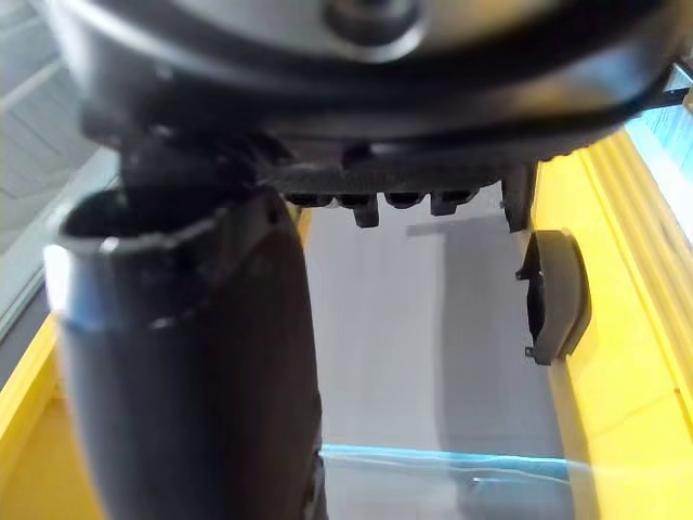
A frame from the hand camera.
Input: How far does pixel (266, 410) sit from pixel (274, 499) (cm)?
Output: 1.9
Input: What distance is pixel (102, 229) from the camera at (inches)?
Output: 1.6
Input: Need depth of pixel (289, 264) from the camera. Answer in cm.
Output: 6.4
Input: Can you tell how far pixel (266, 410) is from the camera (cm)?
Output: 6.1
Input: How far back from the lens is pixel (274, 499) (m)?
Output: 0.064
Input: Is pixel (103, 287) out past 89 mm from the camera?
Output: no
